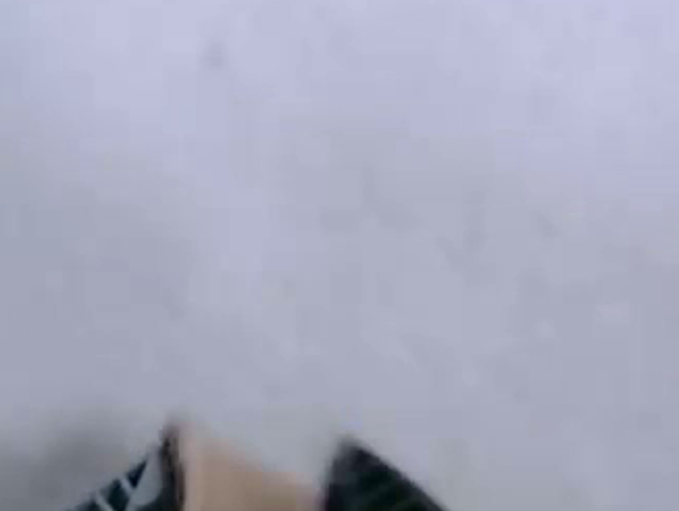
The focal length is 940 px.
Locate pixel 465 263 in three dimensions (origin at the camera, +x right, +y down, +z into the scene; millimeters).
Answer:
(21, 2, 163)

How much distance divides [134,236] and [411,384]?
0.177ft

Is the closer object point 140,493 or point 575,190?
point 140,493

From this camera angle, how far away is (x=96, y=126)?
154 millimetres

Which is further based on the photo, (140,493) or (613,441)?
(613,441)

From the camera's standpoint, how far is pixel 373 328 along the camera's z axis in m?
0.162

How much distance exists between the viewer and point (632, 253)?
169 millimetres

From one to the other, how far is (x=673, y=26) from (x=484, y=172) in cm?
3.9

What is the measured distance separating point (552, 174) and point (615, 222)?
1.4 cm

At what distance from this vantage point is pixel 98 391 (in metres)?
0.157

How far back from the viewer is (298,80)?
0.158 meters

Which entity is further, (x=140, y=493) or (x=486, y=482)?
(x=486, y=482)

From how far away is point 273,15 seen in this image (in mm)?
157

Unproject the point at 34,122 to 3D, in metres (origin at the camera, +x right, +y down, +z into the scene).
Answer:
(-0.050, -0.022, 0.153)

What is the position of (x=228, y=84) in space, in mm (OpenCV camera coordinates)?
(-18, -28, 156)

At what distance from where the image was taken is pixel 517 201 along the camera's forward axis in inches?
6.46

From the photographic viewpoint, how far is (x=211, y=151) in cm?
15.6

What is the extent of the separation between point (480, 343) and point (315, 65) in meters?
0.055

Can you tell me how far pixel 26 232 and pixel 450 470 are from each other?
8.4cm

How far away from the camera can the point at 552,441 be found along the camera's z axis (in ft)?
0.553
